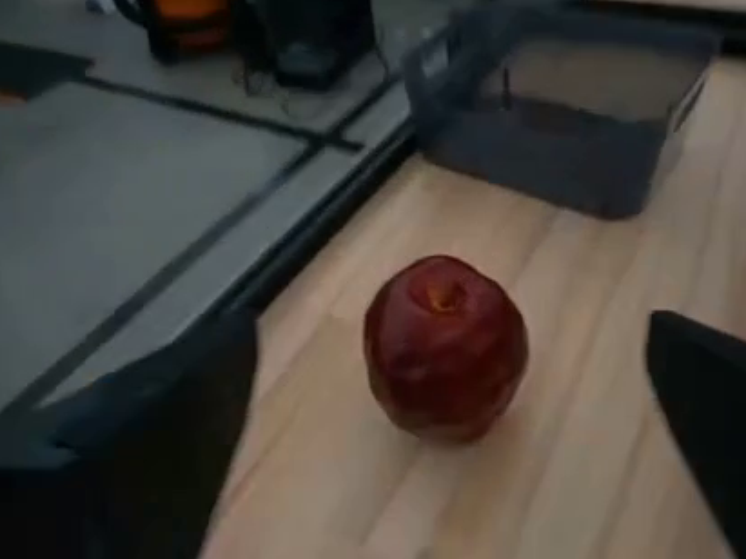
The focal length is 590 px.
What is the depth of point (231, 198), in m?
1.866
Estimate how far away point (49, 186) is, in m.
2.038
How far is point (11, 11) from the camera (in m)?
3.510
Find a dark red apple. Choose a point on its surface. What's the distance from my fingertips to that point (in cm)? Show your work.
Where the fingertips would meet: at (463, 342), depth: about 11.0 cm
Dark red apple: at (447, 353), depth: about 23.0 cm
Ahead = object depth - fingertip depth = 23.0 - 11.0 = 12.0 cm
Right of the fingertips: about 0.5 cm
Down from the fingertips: about 2.5 cm
Distance = sqrt(ahead^2 + right^2 + down^2) = sqrt(12.0^2 + 0.5^2 + 2.5^2) = 12.3 cm
